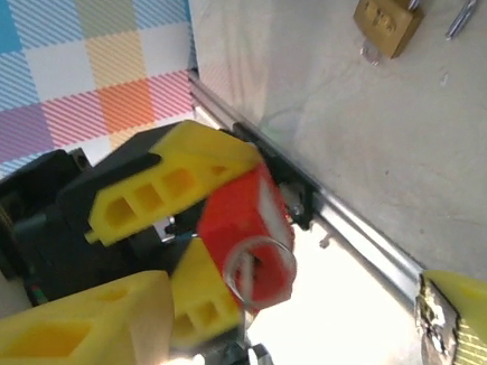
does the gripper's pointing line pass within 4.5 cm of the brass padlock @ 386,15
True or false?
False.
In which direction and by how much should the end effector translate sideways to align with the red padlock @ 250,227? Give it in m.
Left by 0.013 m.
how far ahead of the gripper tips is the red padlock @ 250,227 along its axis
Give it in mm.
43 mm.
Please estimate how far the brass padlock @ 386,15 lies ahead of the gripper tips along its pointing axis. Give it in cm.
23.2 cm.
